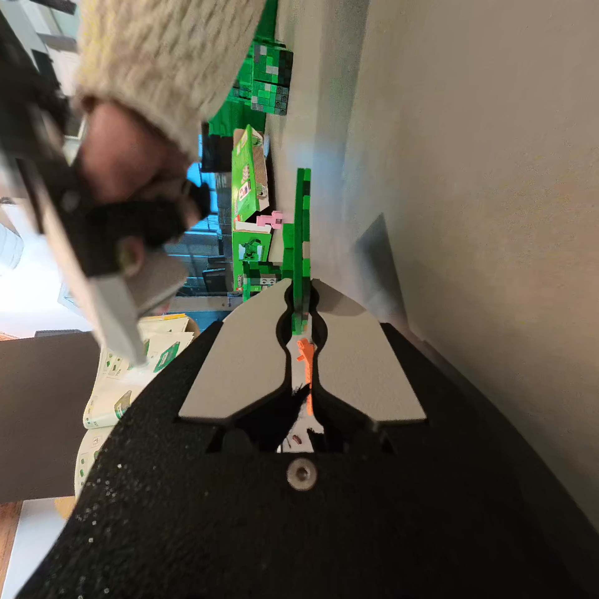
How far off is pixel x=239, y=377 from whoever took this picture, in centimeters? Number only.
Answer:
7.4
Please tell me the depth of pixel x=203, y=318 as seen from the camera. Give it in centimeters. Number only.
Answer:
405.1
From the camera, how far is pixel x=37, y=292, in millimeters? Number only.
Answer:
2388
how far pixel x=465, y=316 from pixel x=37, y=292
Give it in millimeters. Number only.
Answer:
3436
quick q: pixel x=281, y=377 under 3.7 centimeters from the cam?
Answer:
no
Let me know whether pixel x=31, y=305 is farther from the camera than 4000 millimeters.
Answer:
no
